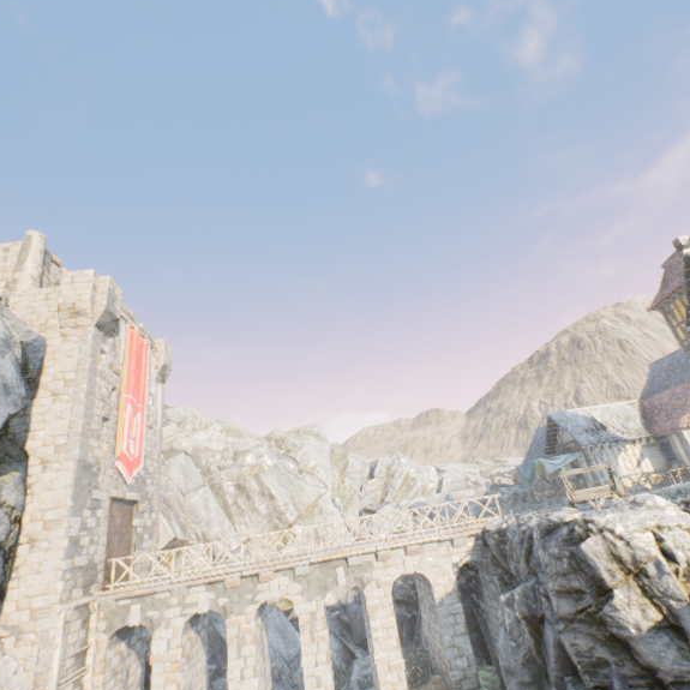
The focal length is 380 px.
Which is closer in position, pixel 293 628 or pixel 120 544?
pixel 120 544

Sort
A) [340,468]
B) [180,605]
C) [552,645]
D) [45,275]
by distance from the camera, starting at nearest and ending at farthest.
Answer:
[552,645], [180,605], [45,275], [340,468]

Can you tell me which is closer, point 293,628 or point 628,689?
point 628,689

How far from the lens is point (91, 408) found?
17780 millimetres

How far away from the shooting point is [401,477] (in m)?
38.8

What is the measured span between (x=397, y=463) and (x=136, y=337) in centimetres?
2905

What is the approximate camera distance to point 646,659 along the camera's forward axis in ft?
30.4

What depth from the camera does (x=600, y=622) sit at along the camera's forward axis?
10464 mm

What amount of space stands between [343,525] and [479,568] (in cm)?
1780

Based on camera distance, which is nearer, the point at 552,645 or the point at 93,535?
the point at 552,645

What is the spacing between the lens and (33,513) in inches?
603

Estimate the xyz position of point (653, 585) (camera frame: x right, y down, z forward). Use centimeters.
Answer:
(771, 603, 950)

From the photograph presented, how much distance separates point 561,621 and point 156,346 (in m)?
26.0

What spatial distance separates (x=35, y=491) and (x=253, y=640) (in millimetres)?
10911

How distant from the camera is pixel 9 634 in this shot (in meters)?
13.6

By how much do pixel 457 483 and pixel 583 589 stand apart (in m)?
31.1

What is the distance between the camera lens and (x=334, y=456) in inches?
1726

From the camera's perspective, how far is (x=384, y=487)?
1531 inches

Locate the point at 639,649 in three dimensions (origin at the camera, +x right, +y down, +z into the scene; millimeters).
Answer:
(7331, 7628, 9441)

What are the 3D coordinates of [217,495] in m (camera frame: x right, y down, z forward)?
(-10.69, 12.69, 32.05)

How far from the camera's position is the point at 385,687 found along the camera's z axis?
1541cm

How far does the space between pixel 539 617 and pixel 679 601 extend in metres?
5.07

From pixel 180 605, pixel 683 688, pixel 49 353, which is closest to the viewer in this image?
pixel 683 688
